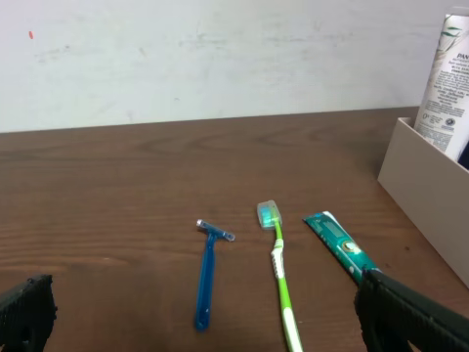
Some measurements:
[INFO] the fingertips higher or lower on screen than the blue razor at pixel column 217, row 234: lower
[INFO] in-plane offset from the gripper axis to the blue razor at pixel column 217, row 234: right by 2 centimetres, down by 14 centimetres
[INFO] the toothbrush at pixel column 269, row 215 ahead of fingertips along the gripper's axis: 23 centimetres
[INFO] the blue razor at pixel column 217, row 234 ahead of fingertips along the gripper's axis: 21 centimetres
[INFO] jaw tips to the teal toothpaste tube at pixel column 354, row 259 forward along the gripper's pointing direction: 16 centimetres
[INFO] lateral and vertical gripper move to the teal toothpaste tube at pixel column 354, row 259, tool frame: right by 15 centimetres, down by 13 centimetres
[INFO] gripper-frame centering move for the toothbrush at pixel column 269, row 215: right by 8 centimetres, down by 12 centimetres
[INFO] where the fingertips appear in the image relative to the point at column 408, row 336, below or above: above
